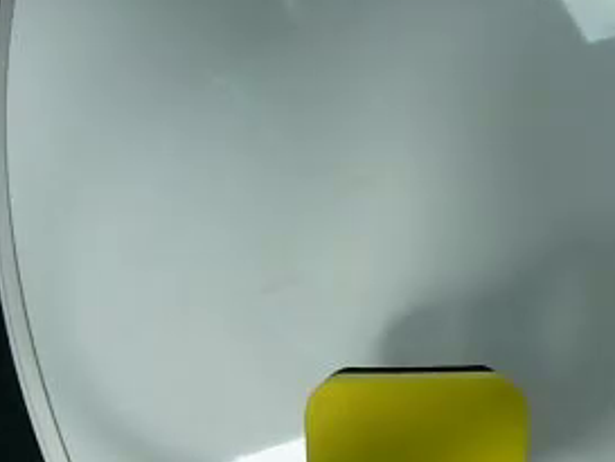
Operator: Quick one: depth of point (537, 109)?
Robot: 15.7 cm
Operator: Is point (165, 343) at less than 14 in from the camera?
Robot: Yes
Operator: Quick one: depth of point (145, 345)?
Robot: 17.6 cm
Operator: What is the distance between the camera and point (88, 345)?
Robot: 18.4 cm
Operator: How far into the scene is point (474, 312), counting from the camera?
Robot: 14.8 cm
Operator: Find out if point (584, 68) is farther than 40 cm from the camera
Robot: No
